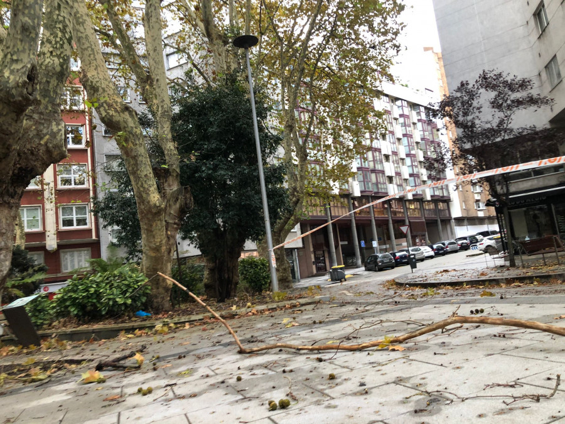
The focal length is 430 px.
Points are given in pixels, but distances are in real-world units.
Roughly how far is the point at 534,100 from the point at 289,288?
1331 centimetres

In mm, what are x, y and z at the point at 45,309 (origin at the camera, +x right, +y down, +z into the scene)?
(-6153, 2526, 11164)

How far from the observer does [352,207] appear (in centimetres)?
5244

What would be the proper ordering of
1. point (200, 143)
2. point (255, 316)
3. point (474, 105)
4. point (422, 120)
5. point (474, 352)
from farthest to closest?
point (422, 120), point (474, 105), point (200, 143), point (255, 316), point (474, 352)

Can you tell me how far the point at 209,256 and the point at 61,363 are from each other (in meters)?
10.1

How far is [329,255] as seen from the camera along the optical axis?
52.1 m

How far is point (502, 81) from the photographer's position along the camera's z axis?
1866 cm

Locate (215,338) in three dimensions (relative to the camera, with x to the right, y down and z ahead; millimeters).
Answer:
(-1133, 2139, 7289)

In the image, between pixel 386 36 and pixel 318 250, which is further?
pixel 318 250

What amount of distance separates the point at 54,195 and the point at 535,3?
91.5ft

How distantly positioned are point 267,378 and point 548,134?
1877 cm

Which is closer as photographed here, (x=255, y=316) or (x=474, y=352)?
(x=474, y=352)

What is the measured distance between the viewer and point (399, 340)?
164 inches

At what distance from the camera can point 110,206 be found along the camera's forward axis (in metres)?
18.7

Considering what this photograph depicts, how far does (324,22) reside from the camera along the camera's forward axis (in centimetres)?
1941

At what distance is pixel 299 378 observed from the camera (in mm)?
3824

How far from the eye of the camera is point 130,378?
15.8 ft

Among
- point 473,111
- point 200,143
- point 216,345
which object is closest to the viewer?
point 216,345

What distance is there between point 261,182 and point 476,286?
23.6ft

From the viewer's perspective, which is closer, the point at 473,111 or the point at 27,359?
the point at 27,359

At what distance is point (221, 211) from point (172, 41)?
17.3 metres

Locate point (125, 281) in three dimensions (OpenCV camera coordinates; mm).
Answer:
(-3916, 1742, 10750)

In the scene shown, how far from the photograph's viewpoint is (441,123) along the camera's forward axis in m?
78.7
